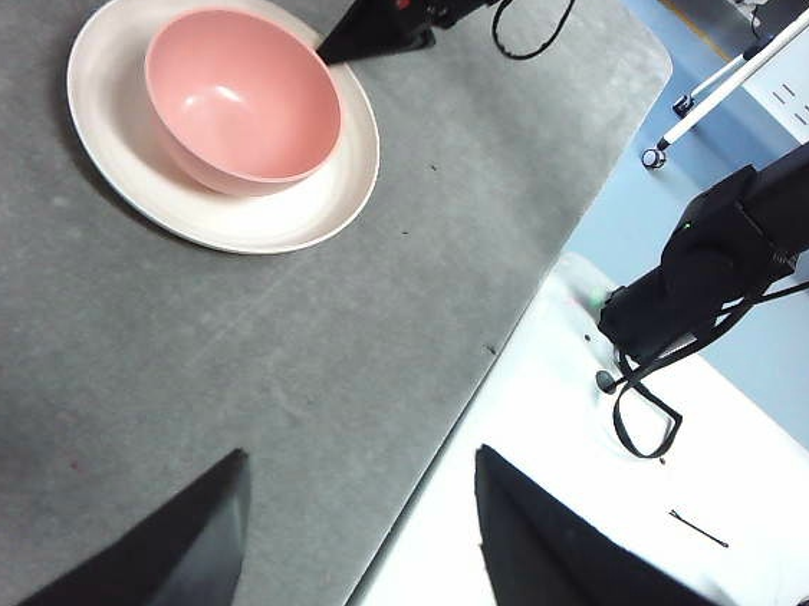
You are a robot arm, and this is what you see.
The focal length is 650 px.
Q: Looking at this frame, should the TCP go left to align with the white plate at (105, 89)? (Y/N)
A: Y.
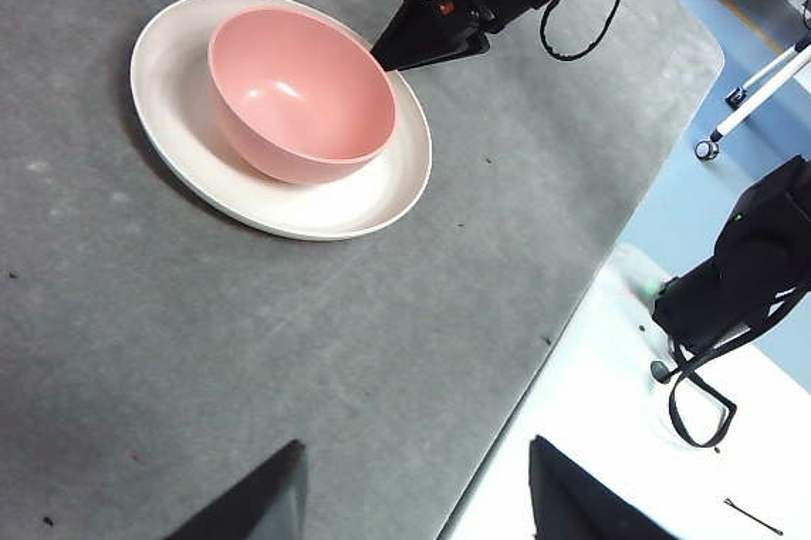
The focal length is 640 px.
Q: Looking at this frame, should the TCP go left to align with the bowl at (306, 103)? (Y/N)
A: Y.
